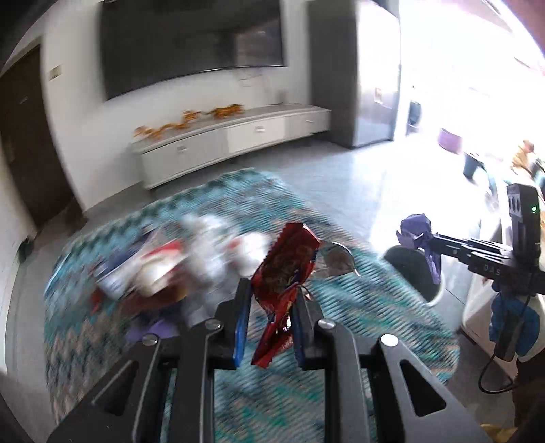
depth of pixel (332, 115)
[1] 354.9 cm
[2] 188.2 cm
-> 2
From this vantage point, how far off is pixel (245, 401)?
[1] 7.8 cm
[2] 16.4 cm
[3] 34.7 cm
[4] 73.2 cm
-> 2
what is distance of pixel (292, 103) to the camera
[1] 188.0 cm
[2] 103.2 cm
[3] 342.6 cm
-> 1
In the actual world, pixel (362, 346) is how far from pixel (292, 103)?
[1] 227.0 cm
[2] 574.9 cm
[3] 142.6 cm
[4] 361.3 cm
-> 1
How far back from the lens is pixel (162, 355)?
[1] 26.0 cm
[2] 6.2 cm
[3] 16.1 cm
[4] 9.9 cm
-> 2
Please compare pixel (362, 346) and pixel (251, 81) and say which is nearer to the camera.
[1] pixel (362, 346)
[2] pixel (251, 81)
-> 1
